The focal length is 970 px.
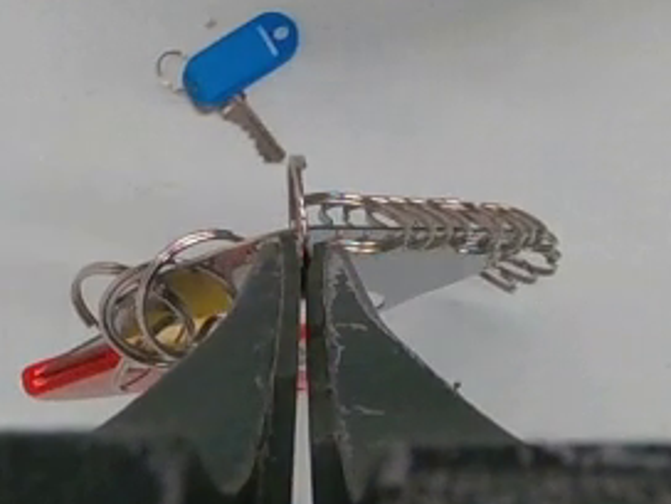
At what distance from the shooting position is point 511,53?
1.120ft

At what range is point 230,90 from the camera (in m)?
0.360

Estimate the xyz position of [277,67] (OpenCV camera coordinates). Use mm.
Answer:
(-22, -70, 362)

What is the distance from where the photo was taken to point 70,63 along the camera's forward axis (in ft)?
1.259

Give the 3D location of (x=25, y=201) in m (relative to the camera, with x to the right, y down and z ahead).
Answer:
(-0.123, -0.020, 0.379)

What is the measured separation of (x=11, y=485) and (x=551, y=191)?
31.0cm

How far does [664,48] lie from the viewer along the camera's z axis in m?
0.329

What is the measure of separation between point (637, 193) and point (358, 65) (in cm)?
10.9

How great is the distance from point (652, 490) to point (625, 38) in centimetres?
32.2

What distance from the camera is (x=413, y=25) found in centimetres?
35.1

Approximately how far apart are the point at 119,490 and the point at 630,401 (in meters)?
0.303

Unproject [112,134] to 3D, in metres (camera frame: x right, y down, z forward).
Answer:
(-0.088, -0.046, 0.374)

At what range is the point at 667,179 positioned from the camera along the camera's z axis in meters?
0.324

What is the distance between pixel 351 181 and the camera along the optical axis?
1.145 ft

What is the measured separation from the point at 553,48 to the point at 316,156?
0.093 m

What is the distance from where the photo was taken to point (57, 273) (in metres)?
0.371

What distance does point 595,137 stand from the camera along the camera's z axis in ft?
1.085
